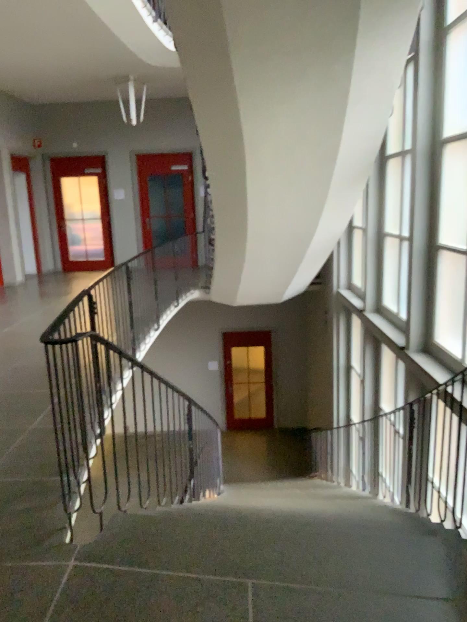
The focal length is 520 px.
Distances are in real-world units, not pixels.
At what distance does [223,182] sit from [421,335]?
2242 millimetres

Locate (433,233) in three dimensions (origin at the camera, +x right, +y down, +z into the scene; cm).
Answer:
(172, -61, 447)

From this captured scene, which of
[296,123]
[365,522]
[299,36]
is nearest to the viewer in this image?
[365,522]

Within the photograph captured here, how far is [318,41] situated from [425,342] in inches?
107

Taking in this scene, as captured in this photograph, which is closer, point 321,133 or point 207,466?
point 321,133

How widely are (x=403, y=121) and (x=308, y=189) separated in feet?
3.26

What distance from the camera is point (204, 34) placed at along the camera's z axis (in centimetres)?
325

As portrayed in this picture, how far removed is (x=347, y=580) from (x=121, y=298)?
3.22 metres

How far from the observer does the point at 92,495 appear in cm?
259

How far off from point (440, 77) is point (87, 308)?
334 cm

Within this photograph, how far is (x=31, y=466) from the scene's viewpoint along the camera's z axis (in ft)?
9.49

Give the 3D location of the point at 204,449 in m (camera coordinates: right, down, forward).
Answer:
(-0.25, 1.28, 4.60)

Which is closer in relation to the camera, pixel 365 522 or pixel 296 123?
pixel 365 522

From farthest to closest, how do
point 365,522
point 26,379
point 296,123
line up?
point 26,379 → point 296,123 → point 365,522

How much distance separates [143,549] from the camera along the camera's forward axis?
2.17 meters

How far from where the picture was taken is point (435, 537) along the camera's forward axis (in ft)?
7.35

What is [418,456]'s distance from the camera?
3408mm

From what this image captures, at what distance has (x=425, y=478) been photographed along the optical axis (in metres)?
3.30

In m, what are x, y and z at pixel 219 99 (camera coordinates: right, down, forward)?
(-0.10, -1.51, 3.83)

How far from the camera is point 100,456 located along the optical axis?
2660mm

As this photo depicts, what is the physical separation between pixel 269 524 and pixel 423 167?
3.35 metres

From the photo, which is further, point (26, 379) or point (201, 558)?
point (26, 379)

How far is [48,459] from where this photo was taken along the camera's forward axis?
298 centimetres
